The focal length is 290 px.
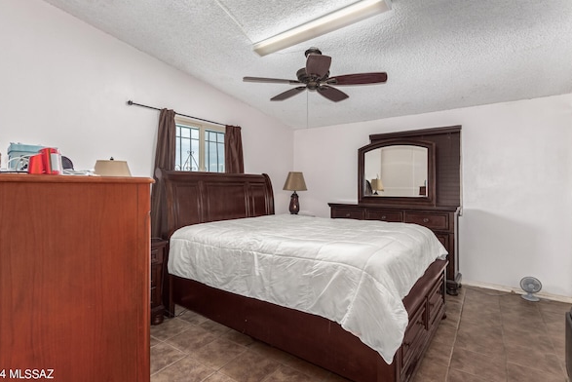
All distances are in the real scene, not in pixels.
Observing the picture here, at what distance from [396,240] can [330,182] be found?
3136 millimetres

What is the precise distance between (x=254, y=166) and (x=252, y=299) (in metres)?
2.85

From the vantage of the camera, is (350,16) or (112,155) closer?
(350,16)

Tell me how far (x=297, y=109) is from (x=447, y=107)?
7.21 feet

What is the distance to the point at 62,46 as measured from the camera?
2741 mm

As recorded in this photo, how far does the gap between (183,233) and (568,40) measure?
3.93 metres

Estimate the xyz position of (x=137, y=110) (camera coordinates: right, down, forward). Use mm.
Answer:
(-1723, -935, 3346)

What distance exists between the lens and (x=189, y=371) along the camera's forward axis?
2.16m

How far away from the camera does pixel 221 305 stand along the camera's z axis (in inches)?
102

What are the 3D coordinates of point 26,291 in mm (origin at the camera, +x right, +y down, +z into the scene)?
(-840, 326, 942)

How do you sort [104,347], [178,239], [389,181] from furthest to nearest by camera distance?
[389,181] > [178,239] > [104,347]

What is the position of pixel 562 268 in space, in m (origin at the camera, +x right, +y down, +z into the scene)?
(3.27, 0.91, 3.51)

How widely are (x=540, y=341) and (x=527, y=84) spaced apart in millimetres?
2687

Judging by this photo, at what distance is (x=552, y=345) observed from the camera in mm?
2524

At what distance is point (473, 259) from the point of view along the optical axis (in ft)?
13.2

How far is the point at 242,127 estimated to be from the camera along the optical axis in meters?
4.64

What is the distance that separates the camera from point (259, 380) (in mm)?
2057

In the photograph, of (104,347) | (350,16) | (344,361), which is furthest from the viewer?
(350,16)

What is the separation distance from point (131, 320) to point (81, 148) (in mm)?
2409

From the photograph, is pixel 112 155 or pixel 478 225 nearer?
pixel 112 155

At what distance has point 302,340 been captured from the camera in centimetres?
209

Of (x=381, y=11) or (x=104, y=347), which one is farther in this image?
(x=381, y=11)

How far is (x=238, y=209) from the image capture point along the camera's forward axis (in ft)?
13.3
